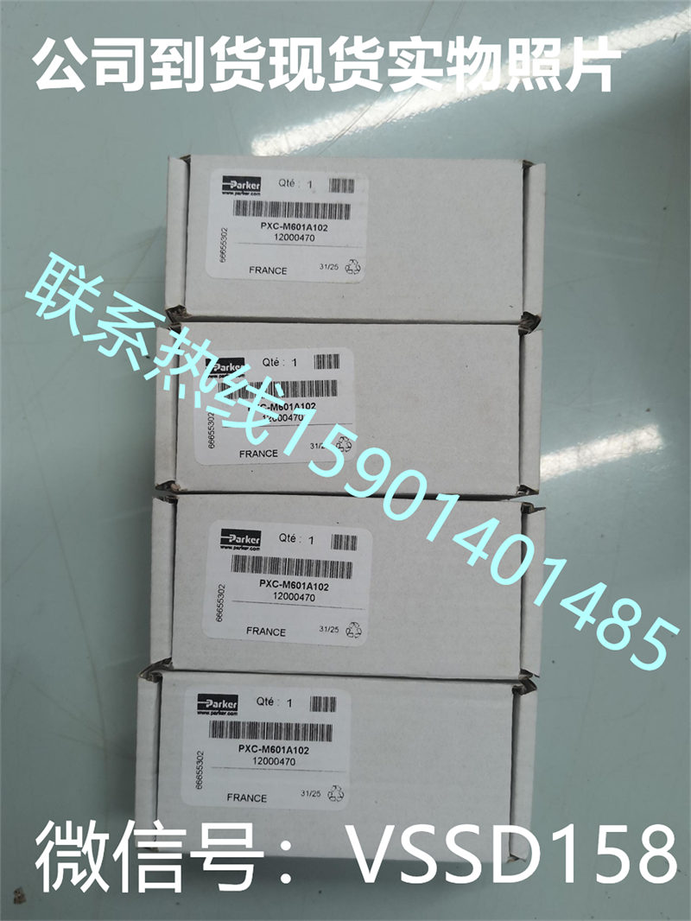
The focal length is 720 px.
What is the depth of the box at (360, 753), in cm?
32.2
